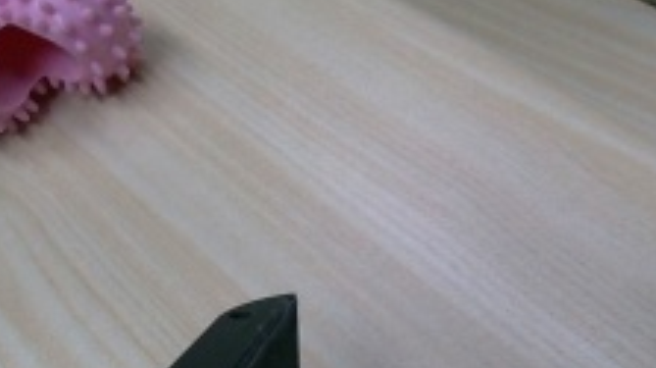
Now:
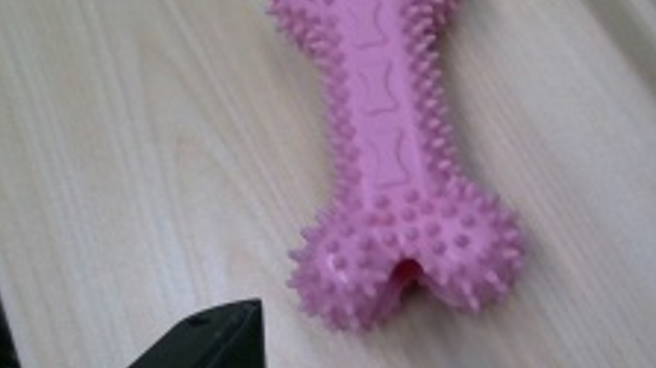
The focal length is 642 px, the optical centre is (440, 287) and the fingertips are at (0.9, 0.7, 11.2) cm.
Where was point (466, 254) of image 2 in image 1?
[72, 16]
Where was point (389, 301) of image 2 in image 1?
[10, 87]
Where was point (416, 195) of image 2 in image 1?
out of view
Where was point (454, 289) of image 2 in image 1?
[68, 46]
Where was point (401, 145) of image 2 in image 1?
out of view
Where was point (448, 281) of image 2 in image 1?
[58, 38]
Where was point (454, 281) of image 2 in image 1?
[65, 39]
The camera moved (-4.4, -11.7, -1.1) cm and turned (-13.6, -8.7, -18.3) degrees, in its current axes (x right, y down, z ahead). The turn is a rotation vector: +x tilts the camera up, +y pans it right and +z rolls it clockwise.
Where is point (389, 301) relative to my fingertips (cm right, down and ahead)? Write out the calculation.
Same point in image 1: (10, 87)
Lens distortion: small
Corrected for the turn = (10, 87) rotated by (13.6, 8.7, 18.3) degrees = (203, -192)
Parallax in y = -192 - 301 = -493 px
Pixels from centre = -192 - 287 = -479 px
Depth = (focal length · move down - pixels from centre · move ahead) / parallax = (642 · (-11.7) - (-479) · (-1.1)) / (-493) = (-7511.4 - 526.9) / (-493) = -8038.3 / (-493) = 16.3 cm
Right of the camera = (x - centre x) · depth / focal length = (389 - 440) · 16.3 / 642 = -1.3 cm
Down from the camera = (y - centre y) · depth / focal length = (301 - 287) · 16.3 / 642 = 0.4 cm
From the fingertips = (right, down, depth) - fingertips = (-1.3, 0.4, 16.3) - (0.9, 0.7, 11.2) = (-2.2, -0.3, 5.1) cm
Would closing now pinch that exact spot? no
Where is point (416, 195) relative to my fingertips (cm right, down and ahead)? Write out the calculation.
Same point in image 1: out of view, so can't triangulate
Estimated depth ≈ 15.2 cm
Right of the camera = (x - centre x) · depth / focal length = (416 - 440) · 15.2 / 642 = -0.6 cm
Down from the camera = (y - centre y) · depth / focal length = (195 - 287) · 15.2 / 642 = -2.2 cm
From the fingertips = (right, down, depth) - fingertips = (-0.6, -2.2, 15.2) - (0.9, 0.7, 11.2) = (-1.5, -2.9, 4.0) cm
Would closing now pinch that exact spot? no
